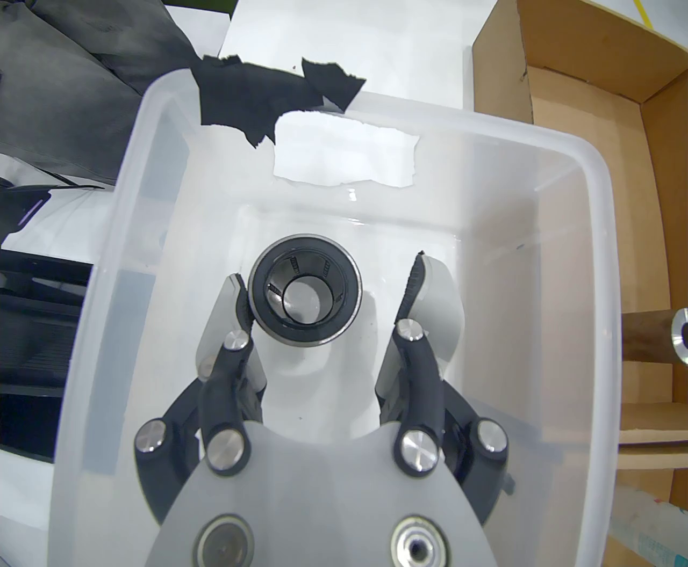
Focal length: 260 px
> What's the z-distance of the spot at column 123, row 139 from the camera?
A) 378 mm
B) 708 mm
A
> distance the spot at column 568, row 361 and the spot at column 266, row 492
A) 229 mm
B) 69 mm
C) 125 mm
C
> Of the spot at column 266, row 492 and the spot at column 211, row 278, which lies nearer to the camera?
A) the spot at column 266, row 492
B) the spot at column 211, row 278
A
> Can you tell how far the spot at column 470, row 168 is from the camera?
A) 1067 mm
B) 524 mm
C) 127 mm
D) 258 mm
C
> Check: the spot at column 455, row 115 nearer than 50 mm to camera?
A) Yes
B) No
B
